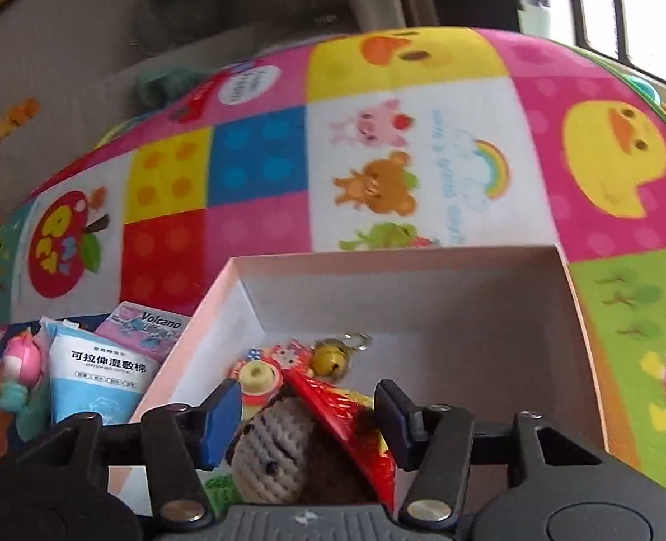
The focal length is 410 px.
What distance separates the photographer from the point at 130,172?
16.13 inches

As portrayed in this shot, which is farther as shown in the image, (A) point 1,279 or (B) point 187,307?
(A) point 1,279

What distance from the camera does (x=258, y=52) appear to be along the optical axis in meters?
0.88

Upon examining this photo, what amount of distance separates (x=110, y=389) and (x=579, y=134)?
40.4cm

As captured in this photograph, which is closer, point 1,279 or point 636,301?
point 636,301

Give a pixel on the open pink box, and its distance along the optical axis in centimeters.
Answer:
[412, 292], 24.1 centimeters

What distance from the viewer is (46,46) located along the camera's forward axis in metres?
1.07

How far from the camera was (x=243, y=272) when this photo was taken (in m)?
0.26

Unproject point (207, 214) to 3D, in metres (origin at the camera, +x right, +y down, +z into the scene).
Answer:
(-0.114, -0.052, 0.371)

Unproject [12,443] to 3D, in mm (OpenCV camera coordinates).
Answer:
(-261, 140, 247)

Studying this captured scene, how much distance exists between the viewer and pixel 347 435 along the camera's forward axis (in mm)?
117

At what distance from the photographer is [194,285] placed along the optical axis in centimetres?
35.6

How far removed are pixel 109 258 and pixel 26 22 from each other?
1409mm

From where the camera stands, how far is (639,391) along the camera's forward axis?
0.19 metres

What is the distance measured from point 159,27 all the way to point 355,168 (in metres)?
1.01

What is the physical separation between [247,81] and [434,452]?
17.73 inches

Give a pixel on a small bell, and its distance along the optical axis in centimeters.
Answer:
(328, 354), 25.3 centimeters

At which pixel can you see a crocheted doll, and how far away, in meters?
(267,460), 0.121 meters

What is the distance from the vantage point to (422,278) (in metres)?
0.23

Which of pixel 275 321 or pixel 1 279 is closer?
pixel 275 321
